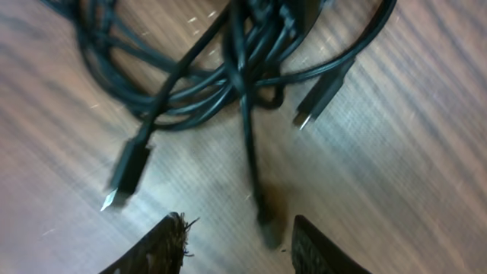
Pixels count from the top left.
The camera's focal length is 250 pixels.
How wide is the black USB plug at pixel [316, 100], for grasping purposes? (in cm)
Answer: ~1.1 cm
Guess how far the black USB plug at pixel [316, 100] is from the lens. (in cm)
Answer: ~12.1 cm
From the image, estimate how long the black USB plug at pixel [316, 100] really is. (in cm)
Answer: ~3.9 cm
